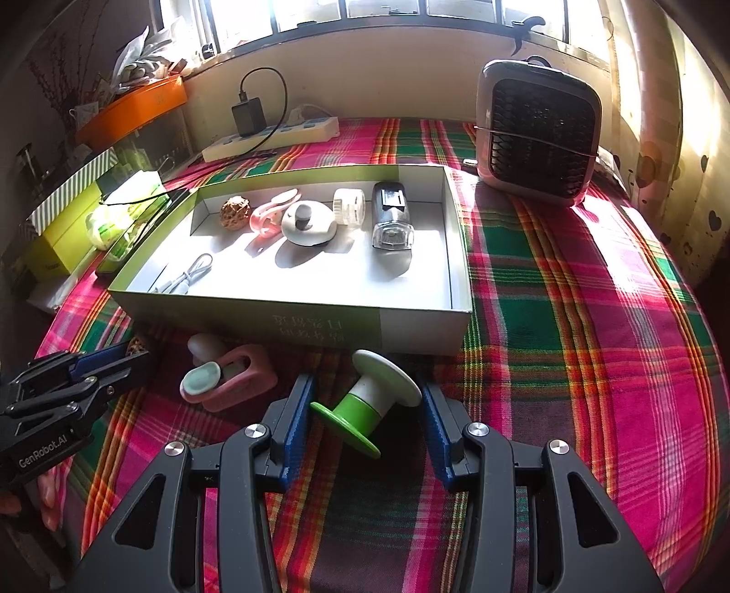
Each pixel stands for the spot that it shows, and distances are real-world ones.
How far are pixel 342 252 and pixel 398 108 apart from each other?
41.6 centimetres

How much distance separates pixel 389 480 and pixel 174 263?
9.36 inches

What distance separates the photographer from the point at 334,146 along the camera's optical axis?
0.349 meters

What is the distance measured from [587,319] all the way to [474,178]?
18.2cm

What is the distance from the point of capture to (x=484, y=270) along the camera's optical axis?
17.0cm

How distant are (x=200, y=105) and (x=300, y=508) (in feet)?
2.359

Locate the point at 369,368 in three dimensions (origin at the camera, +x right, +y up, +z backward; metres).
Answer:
(0.003, -0.024, -0.105)

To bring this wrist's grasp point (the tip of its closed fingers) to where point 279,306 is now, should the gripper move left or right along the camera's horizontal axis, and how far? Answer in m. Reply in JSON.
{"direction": "left", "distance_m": 0.038}

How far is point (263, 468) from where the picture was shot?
6.3 cm

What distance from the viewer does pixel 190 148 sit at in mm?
485

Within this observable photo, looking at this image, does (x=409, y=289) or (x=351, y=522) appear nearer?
(x=351, y=522)

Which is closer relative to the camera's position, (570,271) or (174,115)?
(570,271)

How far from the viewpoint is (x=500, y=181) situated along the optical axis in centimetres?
21.8

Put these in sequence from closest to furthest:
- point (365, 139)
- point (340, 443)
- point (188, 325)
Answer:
1. point (340, 443)
2. point (188, 325)
3. point (365, 139)

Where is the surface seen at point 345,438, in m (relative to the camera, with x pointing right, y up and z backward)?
(-0.006, -0.048, -0.094)

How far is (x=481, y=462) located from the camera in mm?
61

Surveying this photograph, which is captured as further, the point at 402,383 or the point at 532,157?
the point at 532,157

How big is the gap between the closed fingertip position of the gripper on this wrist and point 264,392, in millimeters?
51

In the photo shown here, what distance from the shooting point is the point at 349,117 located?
0.455 metres

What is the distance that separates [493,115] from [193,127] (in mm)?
634

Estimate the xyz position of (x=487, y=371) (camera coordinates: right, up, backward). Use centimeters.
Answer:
(6.1, -3.2, -12.4)

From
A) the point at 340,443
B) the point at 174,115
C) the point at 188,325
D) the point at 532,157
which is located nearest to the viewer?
the point at 340,443

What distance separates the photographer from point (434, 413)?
85 millimetres

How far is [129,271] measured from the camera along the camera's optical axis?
165mm

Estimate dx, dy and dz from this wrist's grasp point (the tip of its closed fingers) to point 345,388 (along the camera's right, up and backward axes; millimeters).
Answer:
(-10, -3, 0)

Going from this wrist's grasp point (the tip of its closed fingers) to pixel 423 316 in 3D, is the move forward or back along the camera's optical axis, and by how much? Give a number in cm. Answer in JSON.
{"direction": "back", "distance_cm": 1.9}

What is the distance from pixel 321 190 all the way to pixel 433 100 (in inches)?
14.49
